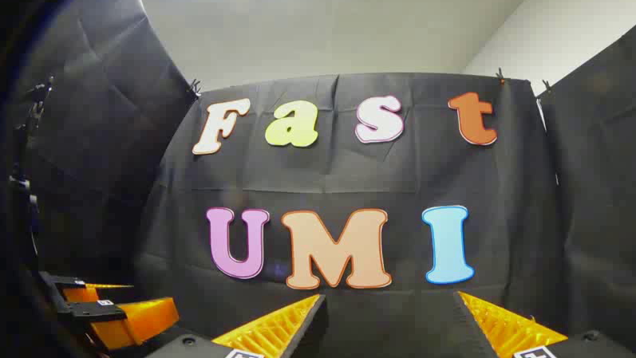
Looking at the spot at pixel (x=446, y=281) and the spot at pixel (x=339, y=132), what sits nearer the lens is the spot at pixel (x=446, y=281).
